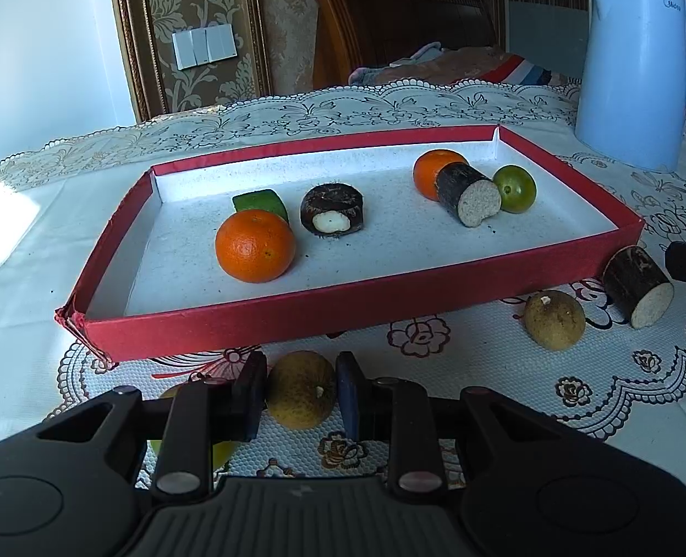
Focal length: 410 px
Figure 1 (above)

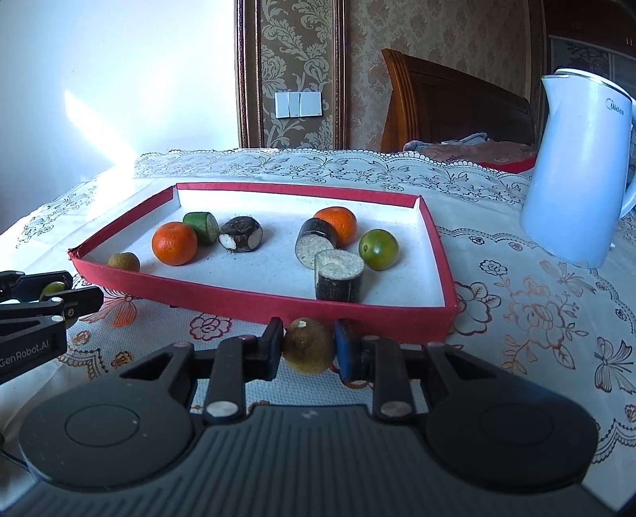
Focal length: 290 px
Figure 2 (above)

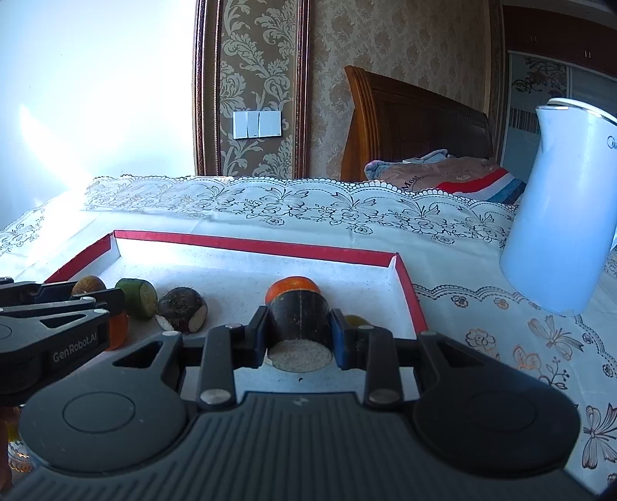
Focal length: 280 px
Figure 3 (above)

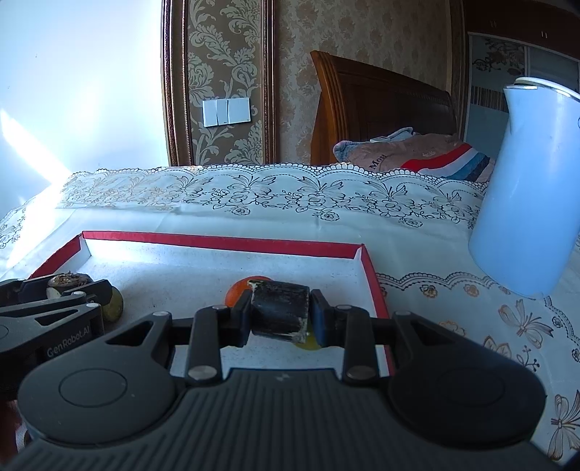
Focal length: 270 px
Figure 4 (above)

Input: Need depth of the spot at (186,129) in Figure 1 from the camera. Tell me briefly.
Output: I'd say 52.3 centimetres.
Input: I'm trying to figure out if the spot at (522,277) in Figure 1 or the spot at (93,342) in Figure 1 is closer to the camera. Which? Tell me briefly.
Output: The spot at (93,342) in Figure 1 is the nearer one.
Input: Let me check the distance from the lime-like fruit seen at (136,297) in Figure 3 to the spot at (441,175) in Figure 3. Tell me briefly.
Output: About 122.4 centimetres, straight-line.
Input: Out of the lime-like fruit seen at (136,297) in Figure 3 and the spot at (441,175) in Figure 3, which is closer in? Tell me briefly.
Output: It looks like the lime-like fruit seen at (136,297) in Figure 3 is nearer.
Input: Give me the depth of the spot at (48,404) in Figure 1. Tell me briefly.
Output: 15.9 centimetres from the camera.
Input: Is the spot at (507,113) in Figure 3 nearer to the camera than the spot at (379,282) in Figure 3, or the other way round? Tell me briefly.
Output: The spot at (379,282) in Figure 3, it seems.
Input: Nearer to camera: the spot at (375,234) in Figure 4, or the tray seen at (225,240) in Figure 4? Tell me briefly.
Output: I'd say the tray seen at (225,240) in Figure 4.
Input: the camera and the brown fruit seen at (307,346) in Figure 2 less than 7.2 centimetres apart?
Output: No
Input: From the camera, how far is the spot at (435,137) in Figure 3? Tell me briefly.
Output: Estimated at 145.3 centimetres.
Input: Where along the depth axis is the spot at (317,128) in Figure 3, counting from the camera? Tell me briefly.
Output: 111.0 centimetres, roughly.
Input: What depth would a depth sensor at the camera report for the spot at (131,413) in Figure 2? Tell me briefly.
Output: 4.8 centimetres.
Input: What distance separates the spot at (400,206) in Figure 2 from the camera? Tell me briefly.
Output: 32.7 centimetres from the camera.
